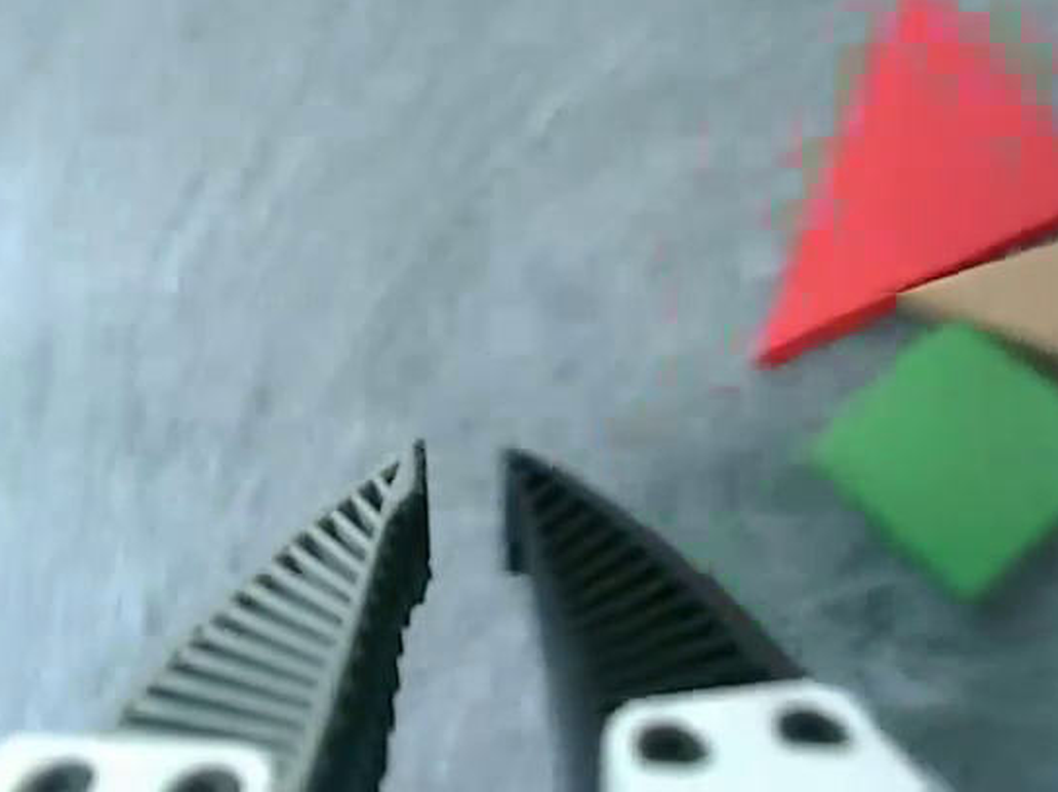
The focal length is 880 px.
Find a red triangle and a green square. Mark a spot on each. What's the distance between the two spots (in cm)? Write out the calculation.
Red triangle: at (953, 168), depth ~ 16.4 cm
Green square: at (961, 449), depth ~ 14.1 cm
Offset across the image ~ 4.9 cm
Depth offset = 16.4 - 14.1 = 2.3 cm
Total distance = sqrt(offset across the image**2 + depth offset**2) = sqrt(4.9**2 + 2.3**2) = 5.4 cm
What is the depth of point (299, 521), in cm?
17.4
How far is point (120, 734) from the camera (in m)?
0.07
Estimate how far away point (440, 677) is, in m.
0.16
